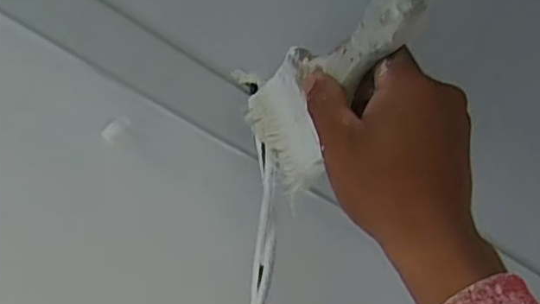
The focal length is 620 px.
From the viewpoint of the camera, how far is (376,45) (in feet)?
1.027

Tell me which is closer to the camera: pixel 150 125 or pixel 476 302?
pixel 476 302

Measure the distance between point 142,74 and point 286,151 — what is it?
12.0 cm

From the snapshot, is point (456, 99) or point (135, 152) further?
point (135, 152)

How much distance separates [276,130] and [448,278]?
182mm

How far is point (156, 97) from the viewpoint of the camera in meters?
0.452

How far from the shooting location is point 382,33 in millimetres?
306

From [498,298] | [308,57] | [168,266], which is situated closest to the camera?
[498,298]

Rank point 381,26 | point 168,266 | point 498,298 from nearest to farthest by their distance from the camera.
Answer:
point 498,298 → point 381,26 → point 168,266

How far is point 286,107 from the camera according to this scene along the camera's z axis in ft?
1.365

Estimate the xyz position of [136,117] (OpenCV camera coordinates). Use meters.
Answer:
(-0.095, -0.024, 0.445)

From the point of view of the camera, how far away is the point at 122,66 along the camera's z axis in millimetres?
451

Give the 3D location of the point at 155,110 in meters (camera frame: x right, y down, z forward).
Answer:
(-0.082, -0.030, 0.451)

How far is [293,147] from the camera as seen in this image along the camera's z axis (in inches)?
16.51

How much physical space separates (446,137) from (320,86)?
0.249 ft

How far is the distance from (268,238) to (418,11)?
18.5 centimetres

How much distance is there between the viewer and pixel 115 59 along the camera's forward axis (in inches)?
17.73

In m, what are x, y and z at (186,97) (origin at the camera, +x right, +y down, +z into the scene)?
(-0.062, -0.040, 0.461)

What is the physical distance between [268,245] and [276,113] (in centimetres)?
9.0

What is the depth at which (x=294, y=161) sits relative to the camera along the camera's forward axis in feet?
1.380

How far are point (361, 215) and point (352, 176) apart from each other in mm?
21

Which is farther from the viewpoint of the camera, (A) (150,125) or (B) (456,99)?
(A) (150,125)

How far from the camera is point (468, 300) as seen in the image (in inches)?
10.86
